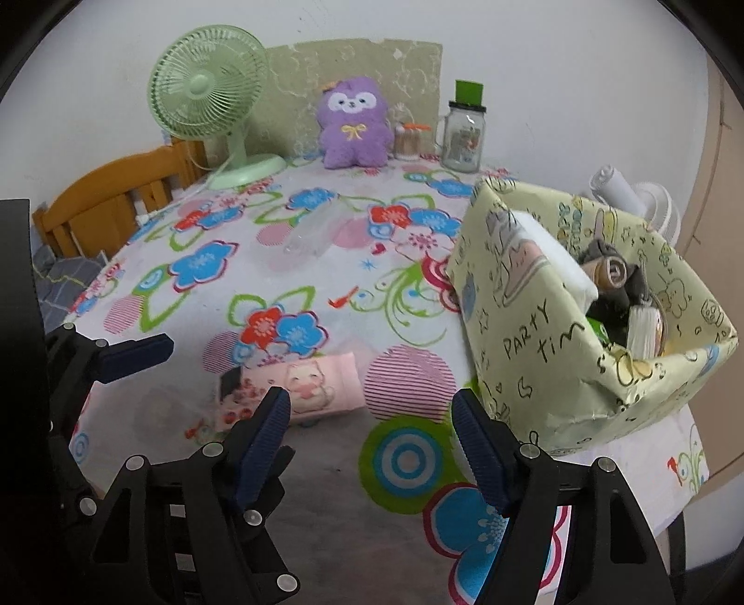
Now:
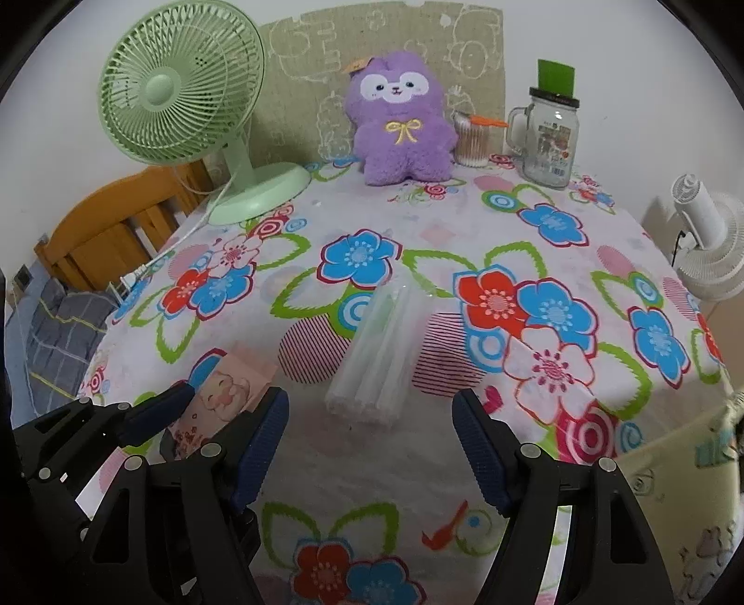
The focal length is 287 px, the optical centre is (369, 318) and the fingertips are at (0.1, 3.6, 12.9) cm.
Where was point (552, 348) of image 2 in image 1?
[425, 233]
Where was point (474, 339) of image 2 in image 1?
[373, 228]
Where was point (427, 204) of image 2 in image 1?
[363, 177]
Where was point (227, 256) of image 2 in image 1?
[224, 203]
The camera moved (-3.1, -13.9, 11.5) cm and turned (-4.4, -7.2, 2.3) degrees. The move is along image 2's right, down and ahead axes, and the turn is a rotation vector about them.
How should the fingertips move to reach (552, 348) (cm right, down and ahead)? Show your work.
In image 1: (425, 233)
Lens distortion: too large to triangulate
Estimated depth ≈ 16.7 cm
Right of the camera ≈ 12.5 cm
Down from the camera ≈ 2.0 cm
Offset = (right, down, depth) - fingertips = (12.5, 2.0, 16.7) - (0.1, 3.6, 12.9) = (12.4, -1.6, 3.8) cm
Between the fingers? no
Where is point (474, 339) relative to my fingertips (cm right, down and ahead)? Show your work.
In image 1: (373, 228)
Lens distortion: small
Without the rotation = (373, 228) rotated by (4.4, 7.2, -2.3) degrees = (406, 201)
Parallax in y = 201 - 339 = -138 px
Pixels from centre = 201 - 318 = -117 px
Depth = (focal length × move down - pixels from centre × move ahead) / parallax = (287 × (-13.9) - (-117) × 11.5) / (-138) = (-3989.3 - (-1345.5)) / (-138) = -2643.8 / (-138) = 19.2 cm
Right of the camera ≈ 7.3 cm
Down from the camera ≈ 1.4 cm
Offset = (right, down, depth) - fingertips = (7.3, 1.4, 19.2) - (0.1, 3.6, 12.9) = (7.2, -2.2, 6.3) cm
Between the fingers? no
